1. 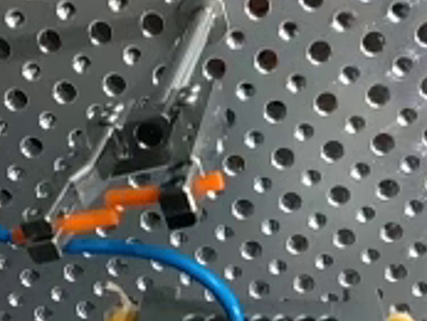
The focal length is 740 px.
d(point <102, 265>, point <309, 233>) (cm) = 9
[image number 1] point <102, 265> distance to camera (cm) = 33
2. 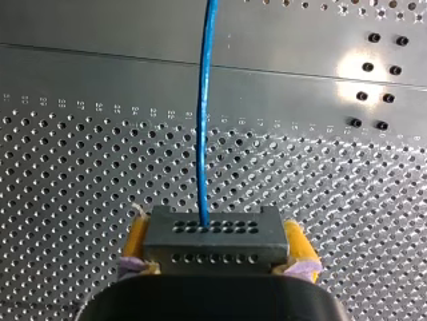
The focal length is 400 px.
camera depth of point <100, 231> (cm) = 49
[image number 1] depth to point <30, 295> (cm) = 34
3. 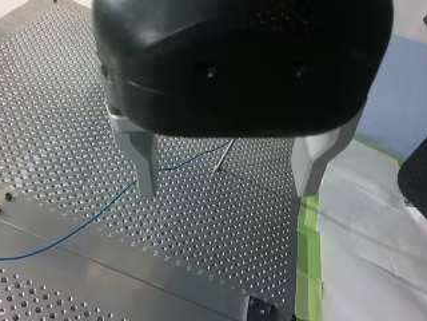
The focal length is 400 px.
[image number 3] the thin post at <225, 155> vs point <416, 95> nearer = thin post at <225, 155>
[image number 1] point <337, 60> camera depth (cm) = 28
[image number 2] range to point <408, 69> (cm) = 44
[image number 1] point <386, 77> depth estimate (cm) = 28
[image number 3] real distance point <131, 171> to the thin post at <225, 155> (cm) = 20
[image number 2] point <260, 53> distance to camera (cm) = 43
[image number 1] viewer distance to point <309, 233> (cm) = 31
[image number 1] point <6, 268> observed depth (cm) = 33
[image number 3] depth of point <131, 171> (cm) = 76
